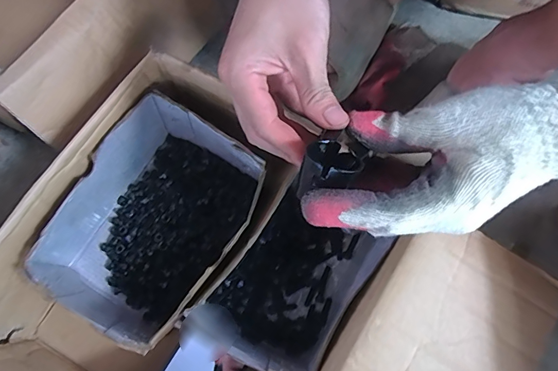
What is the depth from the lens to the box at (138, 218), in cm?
41.6
